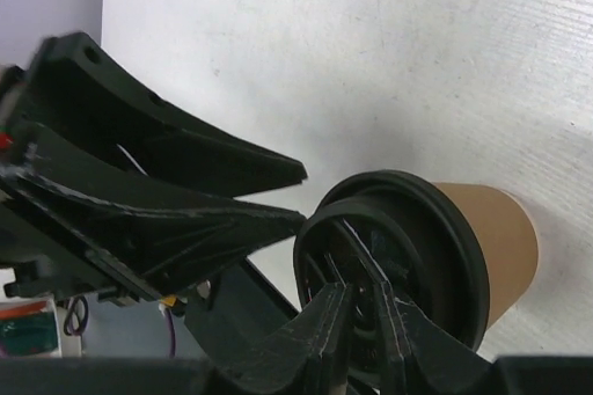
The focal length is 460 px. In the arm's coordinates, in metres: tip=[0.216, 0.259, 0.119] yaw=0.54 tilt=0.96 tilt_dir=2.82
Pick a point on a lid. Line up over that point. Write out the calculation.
Lid: at (448, 243)
Going straight down, the gripper lands at: (389, 262)
Gap right in the picture ≈ 0.016 m
Gap up in the picture ≈ 0.008 m
Picture right, in the arm's axes = (cos(yaw), sin(yaw)) = (cos(0.54), sin(0.54)) = (0.858, 0.514)
Picture up, in the arm's axes = (-sin(yaw), cos(yaw)) = (-0.514, 0.858)
Move = gap right × picture right + gap up × picture up = 0.016 × (0.858, 0.514) + 0.008 × (-0.514, 0.858) = (0.010, 0.015) m
Goal = tip + move = (0.216, 0.259) + (0.010, 0.015) = (0.226, 0.274) m
Distance to move = √(0.010² + 0.015²) = 0.018 m
Lined up to begin with (within 0.02 m)? 0.018 < 0.02, so yes
